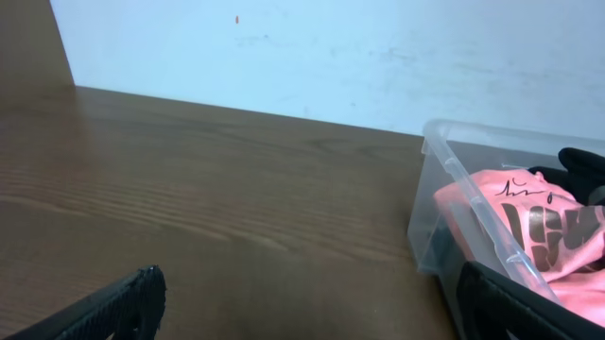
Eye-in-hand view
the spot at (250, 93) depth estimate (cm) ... 61.2
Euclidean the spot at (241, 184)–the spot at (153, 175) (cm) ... 11.7
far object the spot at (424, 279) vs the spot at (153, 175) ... spot at (153, 175)
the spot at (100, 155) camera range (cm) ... 43.1
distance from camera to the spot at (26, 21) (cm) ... 53.4
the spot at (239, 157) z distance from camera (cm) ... 47.3
